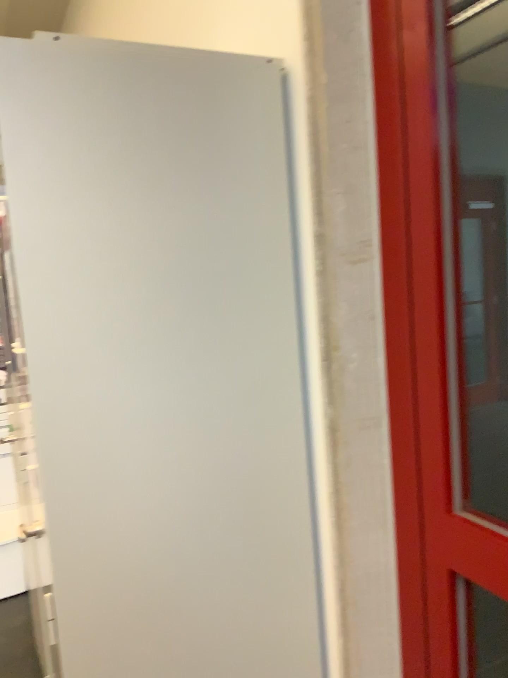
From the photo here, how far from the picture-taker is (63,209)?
2.96ft

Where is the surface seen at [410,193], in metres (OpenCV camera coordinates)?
(0.25, -0.22, 0.90)

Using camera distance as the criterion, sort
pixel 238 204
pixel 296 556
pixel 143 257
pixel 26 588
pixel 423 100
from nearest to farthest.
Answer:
1. pixel 423 100
2. pixel 143 257
3. pixel 238 204
4. pixel 296 556
5. pixel 26 588

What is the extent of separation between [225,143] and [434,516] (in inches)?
29.4

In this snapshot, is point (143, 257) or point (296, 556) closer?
point (143, 257)

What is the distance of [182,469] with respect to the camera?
1.01 metres

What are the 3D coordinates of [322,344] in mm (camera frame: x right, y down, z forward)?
(132, 24, 1055)

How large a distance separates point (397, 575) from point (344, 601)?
4.9 inches

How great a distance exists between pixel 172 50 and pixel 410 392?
724mm

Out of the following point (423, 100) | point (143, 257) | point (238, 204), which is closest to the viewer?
point (423, 100)

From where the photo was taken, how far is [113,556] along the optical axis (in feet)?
3.17

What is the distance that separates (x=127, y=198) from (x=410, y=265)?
1.60 feet

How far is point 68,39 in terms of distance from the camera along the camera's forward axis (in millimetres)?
908

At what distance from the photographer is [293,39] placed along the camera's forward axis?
1086mm

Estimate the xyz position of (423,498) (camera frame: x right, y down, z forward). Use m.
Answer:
(0.29, 0.29, 0.97)

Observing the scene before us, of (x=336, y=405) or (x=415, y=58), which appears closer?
(x=415, y=58)

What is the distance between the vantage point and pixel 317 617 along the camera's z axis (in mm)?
1173

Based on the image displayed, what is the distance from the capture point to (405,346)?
963 millimetres

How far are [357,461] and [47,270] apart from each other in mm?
641

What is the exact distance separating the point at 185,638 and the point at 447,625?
470 millimetres

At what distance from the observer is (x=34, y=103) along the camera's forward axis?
88cm

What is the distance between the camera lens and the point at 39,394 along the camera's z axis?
0.93 meters

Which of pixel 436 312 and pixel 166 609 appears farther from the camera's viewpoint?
pixel 166 609
